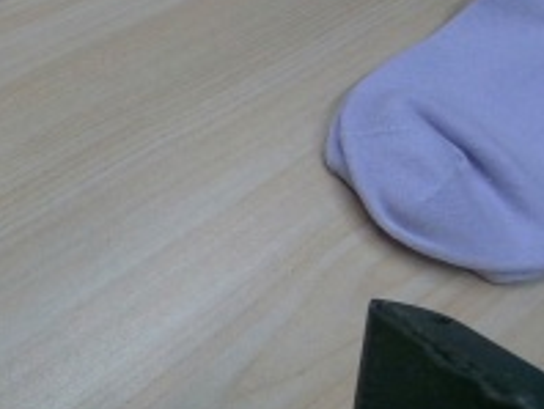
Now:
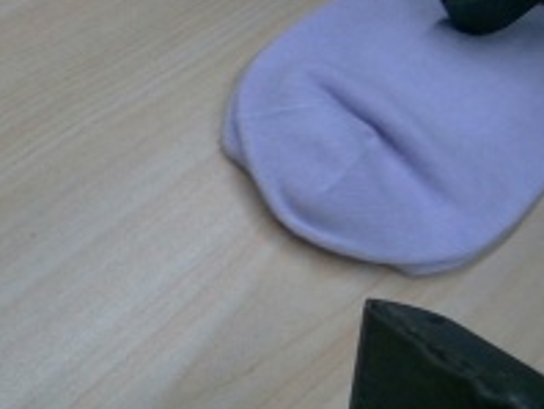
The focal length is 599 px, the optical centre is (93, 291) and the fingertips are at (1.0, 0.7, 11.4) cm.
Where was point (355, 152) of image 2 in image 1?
[450, 169]
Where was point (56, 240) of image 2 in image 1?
[131, 245]
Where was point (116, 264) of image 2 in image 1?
[189, 269]
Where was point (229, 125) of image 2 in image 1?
[332, 141]
